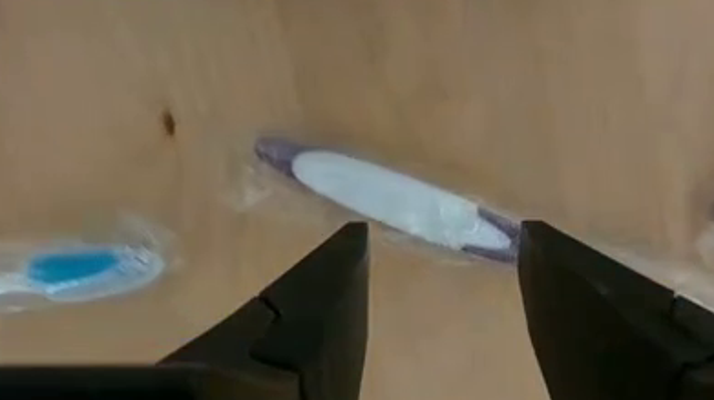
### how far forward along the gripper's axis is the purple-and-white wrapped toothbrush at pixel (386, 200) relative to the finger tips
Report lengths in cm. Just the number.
4.4

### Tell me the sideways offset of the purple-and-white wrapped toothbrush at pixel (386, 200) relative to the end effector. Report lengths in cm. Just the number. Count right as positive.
-1.0

